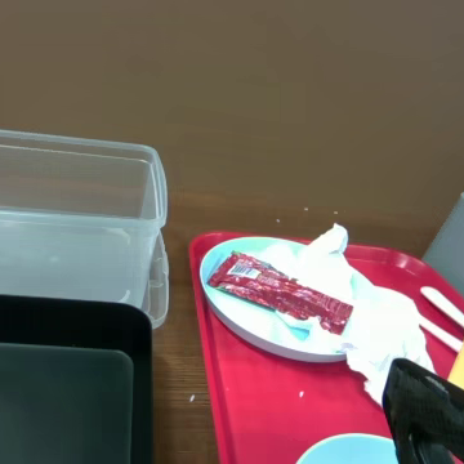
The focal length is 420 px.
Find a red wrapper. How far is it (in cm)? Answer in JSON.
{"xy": [245, 276], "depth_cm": 41.4}
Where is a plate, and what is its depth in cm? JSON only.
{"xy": [254, 322], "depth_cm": 38.3}
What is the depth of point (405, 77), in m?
0.577
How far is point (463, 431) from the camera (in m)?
0.068
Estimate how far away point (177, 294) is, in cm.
41.2
